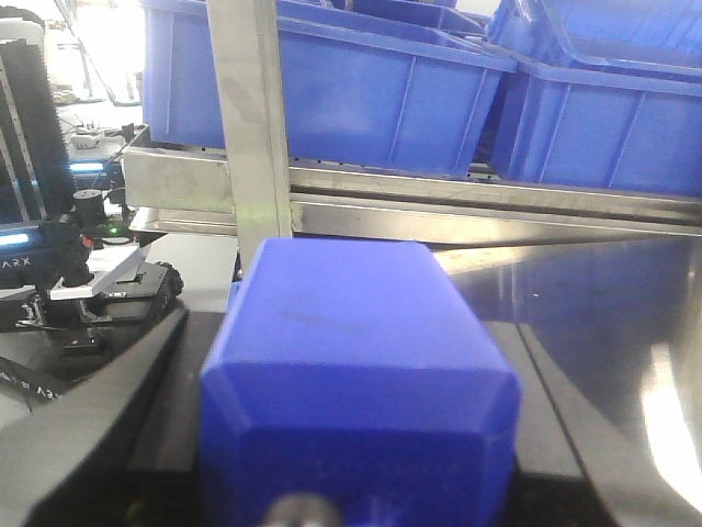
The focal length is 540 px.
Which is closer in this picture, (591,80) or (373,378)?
(373,378)

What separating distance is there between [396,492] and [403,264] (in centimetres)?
4.6

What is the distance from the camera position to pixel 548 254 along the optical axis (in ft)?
2.117

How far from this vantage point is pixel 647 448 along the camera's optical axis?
385mm

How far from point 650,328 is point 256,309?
0.532m

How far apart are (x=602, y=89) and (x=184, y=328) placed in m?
0.681

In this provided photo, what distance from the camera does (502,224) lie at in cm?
66.2

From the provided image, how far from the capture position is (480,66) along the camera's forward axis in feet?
2.242

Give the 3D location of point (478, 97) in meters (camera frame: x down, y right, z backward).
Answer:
(-0.182, 0.184, -0.707)

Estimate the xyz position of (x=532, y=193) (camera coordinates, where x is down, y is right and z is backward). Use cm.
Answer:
(-5.5, 24.6, -68.6)

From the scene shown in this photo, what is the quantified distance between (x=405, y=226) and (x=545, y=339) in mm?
214

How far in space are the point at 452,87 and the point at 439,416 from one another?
67.6 centimetres

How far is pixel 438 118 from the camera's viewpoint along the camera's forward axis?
0.711 metres

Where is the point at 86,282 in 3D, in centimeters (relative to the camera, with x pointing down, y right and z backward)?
(10.4, -57.8, -125.7)

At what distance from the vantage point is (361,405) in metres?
0.068

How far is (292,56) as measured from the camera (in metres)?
0.639

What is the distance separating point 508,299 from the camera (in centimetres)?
55.8

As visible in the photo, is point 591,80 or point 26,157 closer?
point 591,80

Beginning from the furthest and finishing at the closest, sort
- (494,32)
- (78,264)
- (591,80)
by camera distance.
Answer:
(78,264), (494,32), (591,80)

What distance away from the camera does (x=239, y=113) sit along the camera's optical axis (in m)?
0.556

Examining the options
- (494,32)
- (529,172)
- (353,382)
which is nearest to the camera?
(353,382)

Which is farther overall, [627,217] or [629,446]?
[627,217]

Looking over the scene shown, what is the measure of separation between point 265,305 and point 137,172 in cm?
59.0
